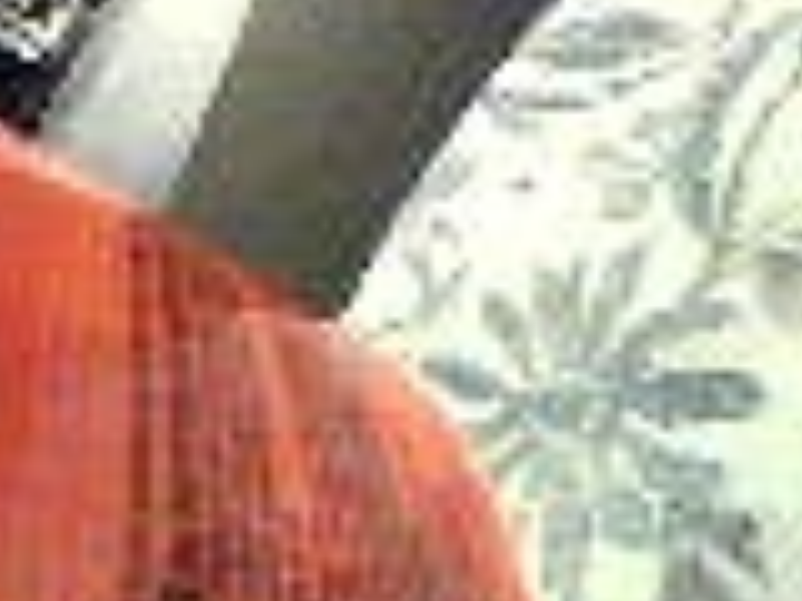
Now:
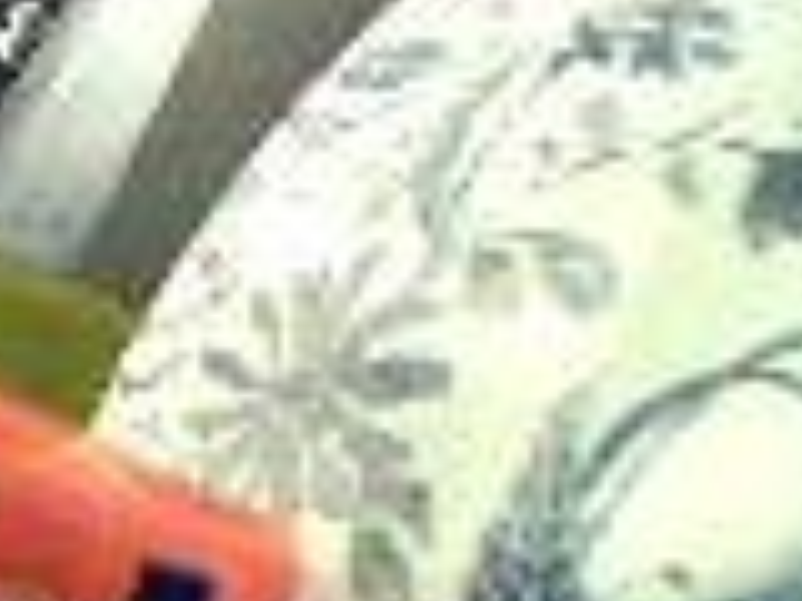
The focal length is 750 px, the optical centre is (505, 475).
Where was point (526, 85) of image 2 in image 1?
[783, 70]
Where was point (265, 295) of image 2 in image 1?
[500, 298]
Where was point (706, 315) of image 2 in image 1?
out of view
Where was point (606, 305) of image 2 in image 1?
out of view
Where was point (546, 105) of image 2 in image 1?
out of view
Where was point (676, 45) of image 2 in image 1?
out of view
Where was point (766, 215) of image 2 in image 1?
out of view
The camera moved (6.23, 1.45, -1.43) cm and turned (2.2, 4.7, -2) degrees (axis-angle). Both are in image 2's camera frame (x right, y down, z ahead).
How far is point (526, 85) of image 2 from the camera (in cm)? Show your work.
In image 1: (783, 70)
Lens distortion: too large to triangulate
Depth by eye ≈ 22.1 cm
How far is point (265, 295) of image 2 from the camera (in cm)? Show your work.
In image 1: (500, 298)
Lens distortion: too large to triangulate
Depth by eye ≈ 24.2 cm
